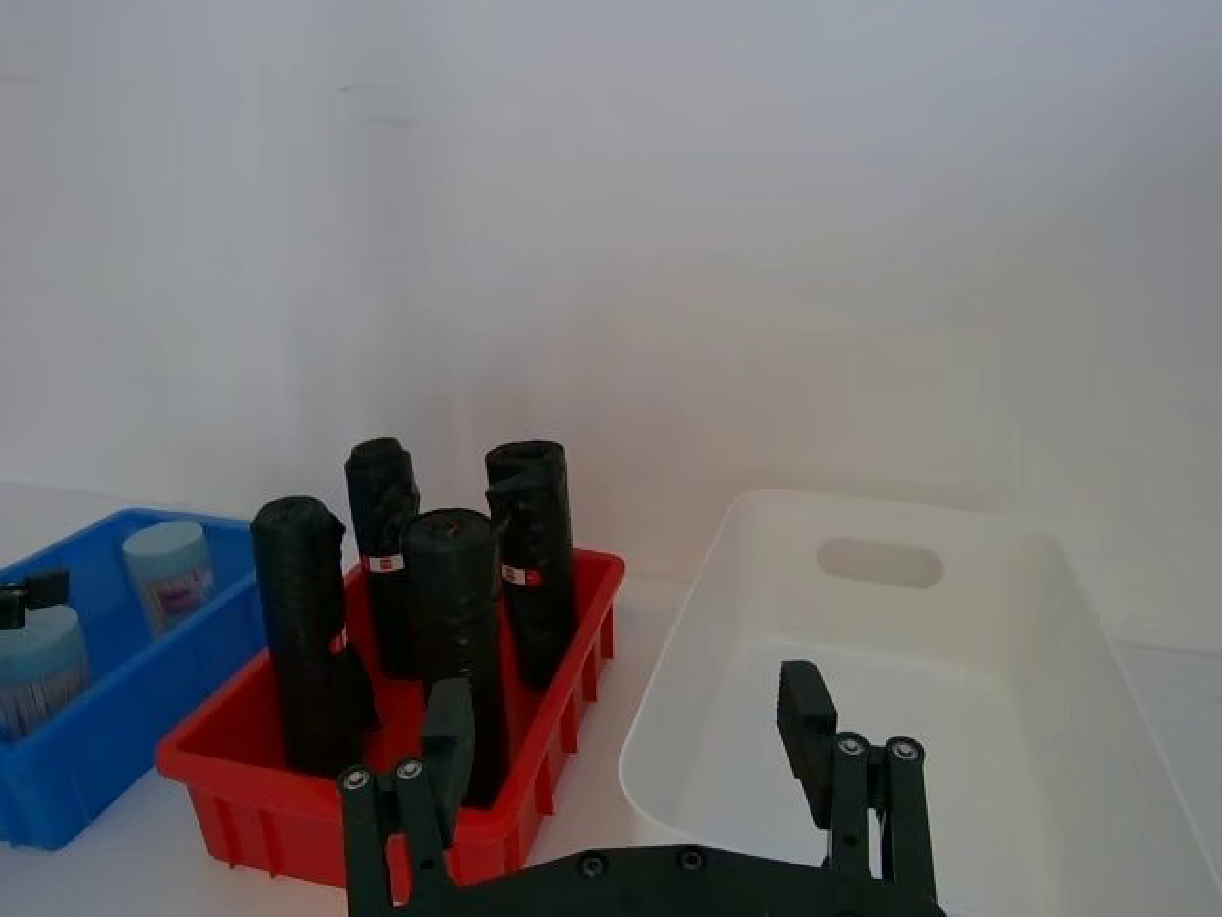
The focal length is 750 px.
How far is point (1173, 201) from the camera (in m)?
0.421
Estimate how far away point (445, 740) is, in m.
0.147
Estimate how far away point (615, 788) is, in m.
0.416
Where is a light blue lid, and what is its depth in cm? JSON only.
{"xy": [167, 549], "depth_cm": 50.3}
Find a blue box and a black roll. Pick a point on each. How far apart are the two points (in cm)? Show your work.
Blue box: pixel (69, 768), depth: about 37.5 cm
Black roll: pixel (325, 692), depth: about 38.8 cm
Offset in the image plane: about 12.9 cm
Depth offset = 38.8 - 37.5 = 1.3 cm
Distance = sqrt(offset in the image plane^2 + depth offset^2) = sqrt(12.9^2 + 1.3^2) = 13.0 cm
